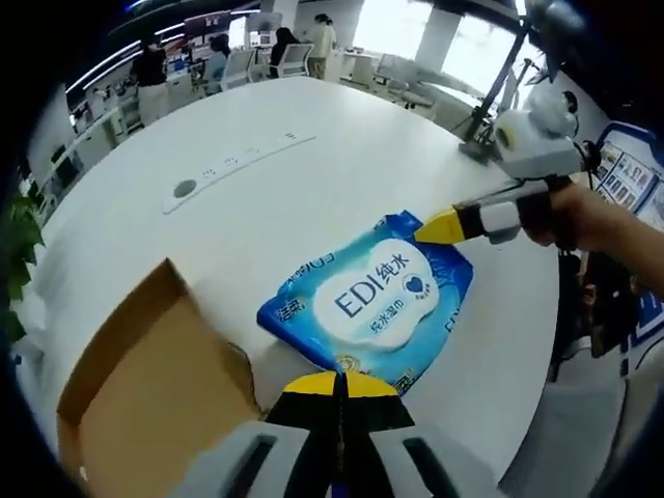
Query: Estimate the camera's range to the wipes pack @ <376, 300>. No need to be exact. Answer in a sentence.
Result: The depth is 158 mm.
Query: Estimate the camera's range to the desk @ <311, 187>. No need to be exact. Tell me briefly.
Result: Looks like 279 mm.
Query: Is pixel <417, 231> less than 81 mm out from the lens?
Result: no
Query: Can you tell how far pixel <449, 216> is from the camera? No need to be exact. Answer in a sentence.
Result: I'd estimate 162 mm.
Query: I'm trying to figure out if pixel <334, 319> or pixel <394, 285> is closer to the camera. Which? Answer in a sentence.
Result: I'd say pixel <334, 319>.
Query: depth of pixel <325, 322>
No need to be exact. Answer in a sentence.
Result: Pixel <325, 322> sits about 142 mm away.
